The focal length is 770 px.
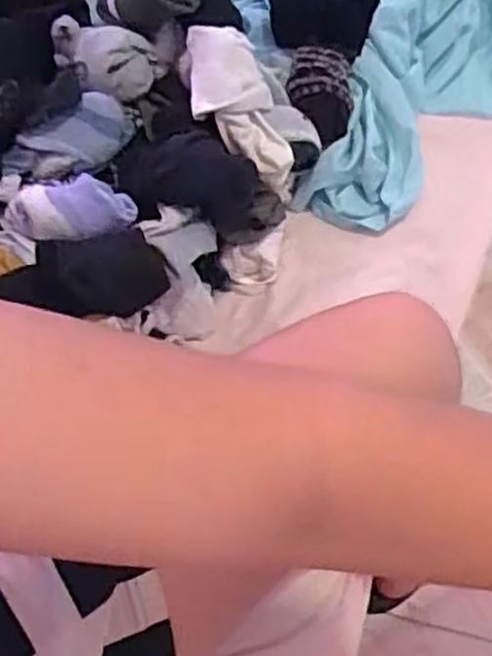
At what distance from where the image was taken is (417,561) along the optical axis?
0.908 ft

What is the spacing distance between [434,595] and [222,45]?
667 millimetres

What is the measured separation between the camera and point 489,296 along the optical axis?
117.0 cm

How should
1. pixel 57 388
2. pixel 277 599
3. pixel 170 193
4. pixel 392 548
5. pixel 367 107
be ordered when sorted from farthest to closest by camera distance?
pixel 367 107 > pixel 170 193 > pixel 277 599 > pixel 392 548 > pixel 57 388

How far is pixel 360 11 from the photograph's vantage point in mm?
741

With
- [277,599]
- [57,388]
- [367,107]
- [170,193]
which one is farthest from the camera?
[367,107]

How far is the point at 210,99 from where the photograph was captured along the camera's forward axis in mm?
666

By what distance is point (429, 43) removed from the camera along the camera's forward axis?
2.645 feet

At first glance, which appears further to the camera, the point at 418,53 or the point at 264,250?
the point at 418,53

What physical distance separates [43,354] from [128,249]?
421mm

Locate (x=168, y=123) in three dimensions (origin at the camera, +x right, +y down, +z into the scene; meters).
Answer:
(-0.067, -0.180, 0.696)

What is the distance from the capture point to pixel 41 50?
2.489 feet

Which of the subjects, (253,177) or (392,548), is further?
(253,177)

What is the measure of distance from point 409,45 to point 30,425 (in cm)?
68.3

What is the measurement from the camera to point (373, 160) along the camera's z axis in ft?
2.450

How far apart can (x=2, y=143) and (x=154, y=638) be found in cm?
45.7

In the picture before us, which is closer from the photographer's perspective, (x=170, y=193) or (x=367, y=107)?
(x=170, y=193)

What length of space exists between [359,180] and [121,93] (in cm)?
23.7

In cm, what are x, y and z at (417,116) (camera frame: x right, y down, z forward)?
(18.1, -22.3, 80.4)

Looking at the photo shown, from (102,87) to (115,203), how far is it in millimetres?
147

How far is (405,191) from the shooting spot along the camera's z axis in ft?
2.425

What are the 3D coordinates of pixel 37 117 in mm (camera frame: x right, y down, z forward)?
(-182, -186, 706)

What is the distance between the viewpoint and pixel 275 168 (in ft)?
2.250
